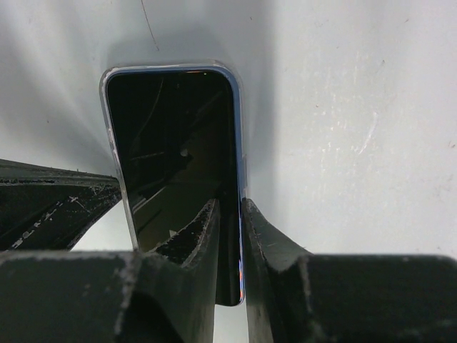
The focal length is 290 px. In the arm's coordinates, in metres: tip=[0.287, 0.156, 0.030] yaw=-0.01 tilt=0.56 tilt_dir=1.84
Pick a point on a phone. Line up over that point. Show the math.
Phone: pixel (173, 116)
Going straight down, the gripper lands at: (233, 193)
Offset right in the image ≈ -0.031 m
Offset up in the image ≈ 0.044 m
Image right, in the arm's axes = (cos(yaw), sin(yaw)) = (cos(-0.01), sin(-0.01)) = (1.000, -0.010)
Image up, in the arm's axes = (-sin(yaw), cos(yaw)) = (0.010, 1.000)
Move = offset right × image right + offset up × image up = -0.031 × (1.000, -0.010) + 0.044 × (0.010, 1.000) = (-0.031, 0.044) m
New position = tip + move = (0.287, 0.156) + (-0.031, 0.044) = (0.256, 0.200) m
Distance to move = √((-0.031)² + 0.044²) = 0.054 m
Already lined up (within 0.02 m)? 0.054 ≥ 0.02, so no
